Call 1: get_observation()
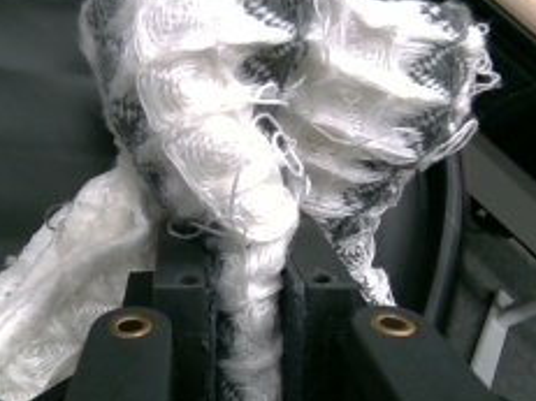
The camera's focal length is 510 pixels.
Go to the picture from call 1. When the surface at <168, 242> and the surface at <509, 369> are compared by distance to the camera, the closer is the surface at <168, 242>.
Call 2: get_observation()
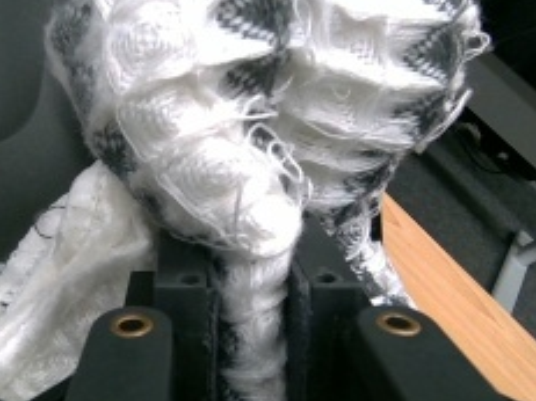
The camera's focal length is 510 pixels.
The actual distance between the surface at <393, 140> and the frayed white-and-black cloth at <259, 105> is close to 3 cm.
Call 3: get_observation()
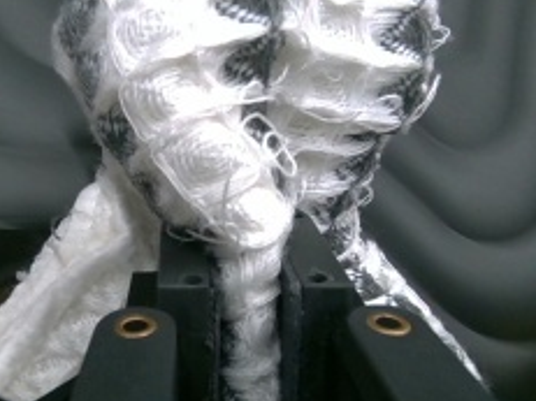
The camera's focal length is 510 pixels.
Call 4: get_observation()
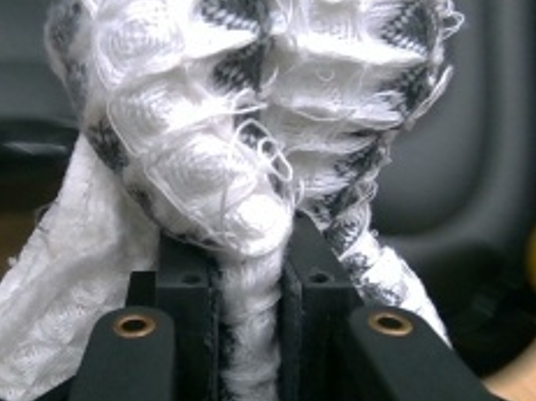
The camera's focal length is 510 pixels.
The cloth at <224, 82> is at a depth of 8 cm.
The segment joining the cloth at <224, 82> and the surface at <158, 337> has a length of 4 cm.
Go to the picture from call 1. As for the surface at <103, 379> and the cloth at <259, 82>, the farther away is the cloth at <259, 82>.
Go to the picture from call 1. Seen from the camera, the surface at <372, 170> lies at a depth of 11 cm.
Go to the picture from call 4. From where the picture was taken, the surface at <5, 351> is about 9 cm away.
